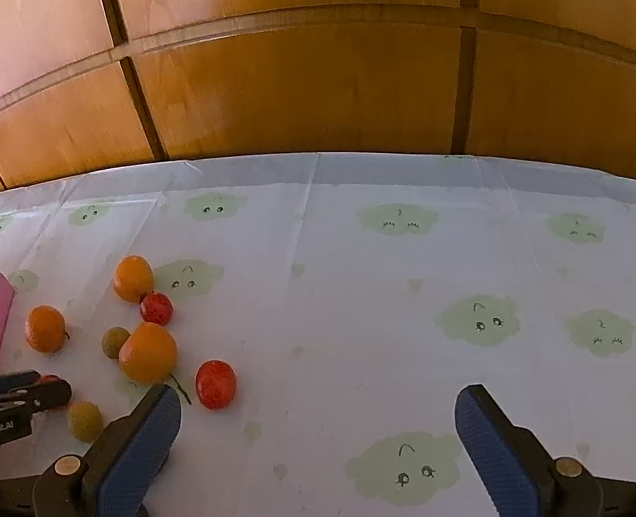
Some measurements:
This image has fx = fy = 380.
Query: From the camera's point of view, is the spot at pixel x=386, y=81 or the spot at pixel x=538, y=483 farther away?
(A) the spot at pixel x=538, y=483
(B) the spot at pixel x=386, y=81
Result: (B) the spot at pixel x=386, y=81
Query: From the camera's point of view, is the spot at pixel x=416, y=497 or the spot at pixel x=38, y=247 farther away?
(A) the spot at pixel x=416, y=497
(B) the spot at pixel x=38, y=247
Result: (B) the spot at pixel x=38, y=247
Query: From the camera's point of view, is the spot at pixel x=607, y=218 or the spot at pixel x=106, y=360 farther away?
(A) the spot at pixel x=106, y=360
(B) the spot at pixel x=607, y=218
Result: (B) the spot at pixel x=607, y=218
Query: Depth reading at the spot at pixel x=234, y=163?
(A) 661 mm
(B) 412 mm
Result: (B) 412 mm
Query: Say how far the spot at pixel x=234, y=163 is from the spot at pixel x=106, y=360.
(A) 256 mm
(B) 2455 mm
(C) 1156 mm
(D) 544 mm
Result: (A) 256 mm
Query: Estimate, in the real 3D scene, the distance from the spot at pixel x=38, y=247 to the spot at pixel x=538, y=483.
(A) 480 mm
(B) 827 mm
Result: (A) 480 mm
